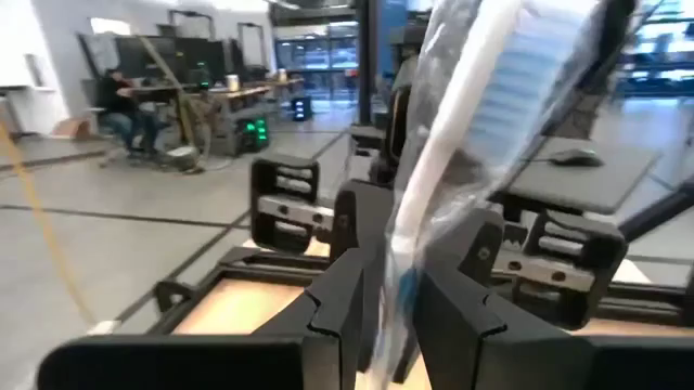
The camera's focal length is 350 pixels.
point (548, 103) range from camera (cm): 6.2
point (453, 335) range from camera (cm): 7.0
point (510, 61) range from camera (cm): 6.2
point (608, 325) range from camera (cm): 47.9
